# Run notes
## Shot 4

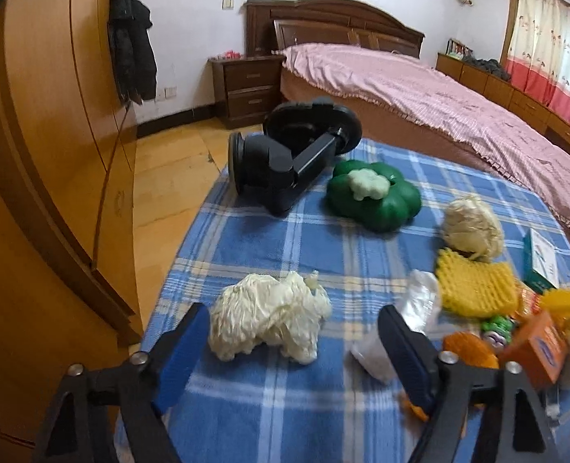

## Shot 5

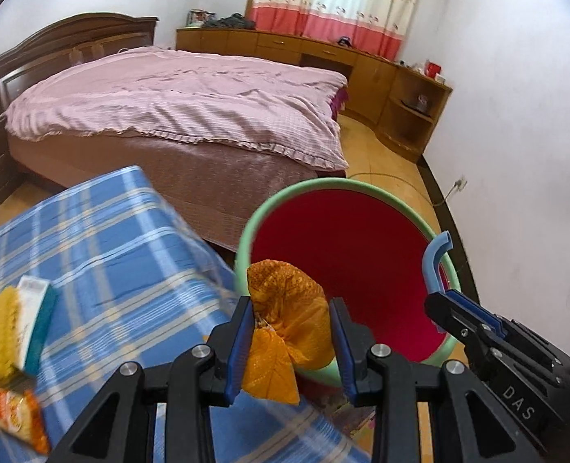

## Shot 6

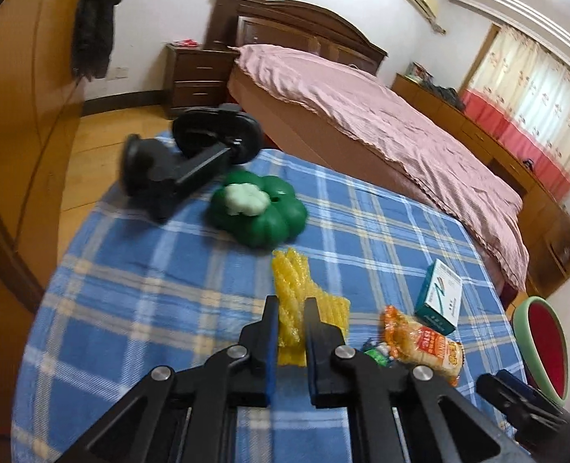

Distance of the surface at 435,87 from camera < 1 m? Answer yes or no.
no
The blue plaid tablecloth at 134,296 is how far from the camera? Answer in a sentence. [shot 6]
The camera sees the blue plaid tablecloth at 134,296 at a depth of 0.157 m.
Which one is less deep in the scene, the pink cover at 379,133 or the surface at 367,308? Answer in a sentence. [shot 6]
Between the pink cover at 379,133 and the surface at 367,308, the lens is nearest to the surface at 367,308.
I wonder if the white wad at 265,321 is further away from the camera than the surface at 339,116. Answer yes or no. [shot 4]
no
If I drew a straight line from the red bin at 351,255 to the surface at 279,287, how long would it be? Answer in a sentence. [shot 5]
The distance of the red bin at 351,255 from the surface at 279,287 is about 0.265 m.
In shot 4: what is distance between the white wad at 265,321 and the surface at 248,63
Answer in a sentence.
The segment joining the white wad at 265,321 and the surface at 248,63 has a length of 1.696 m.
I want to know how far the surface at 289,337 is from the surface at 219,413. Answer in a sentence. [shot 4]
The vector from the surface at 289,337 to the surface at 219,413 has a length of 0.064 m.
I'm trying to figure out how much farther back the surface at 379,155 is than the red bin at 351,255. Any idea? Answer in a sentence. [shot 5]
The surface at 379,155 sits deeper in the scene than the red bin at 351,255, by 1.595 m.
